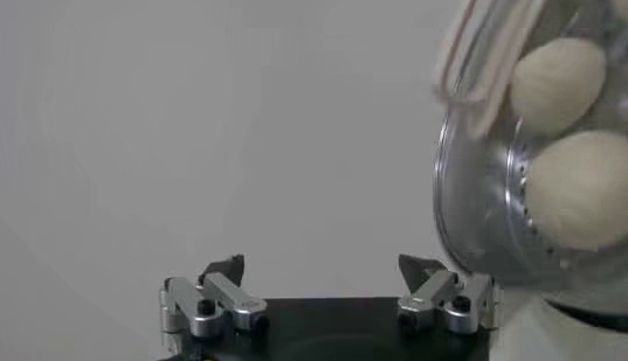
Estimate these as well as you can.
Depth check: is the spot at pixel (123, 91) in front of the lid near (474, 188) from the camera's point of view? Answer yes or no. No.
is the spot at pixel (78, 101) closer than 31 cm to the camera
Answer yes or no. No.
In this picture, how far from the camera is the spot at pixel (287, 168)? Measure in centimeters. 59.9
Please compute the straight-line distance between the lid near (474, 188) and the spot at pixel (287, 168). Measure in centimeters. 31.4
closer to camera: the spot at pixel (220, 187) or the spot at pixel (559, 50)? spot at pixel (559, 50)
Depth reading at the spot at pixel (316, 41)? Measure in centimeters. 55.6
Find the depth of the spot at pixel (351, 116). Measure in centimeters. 57.9
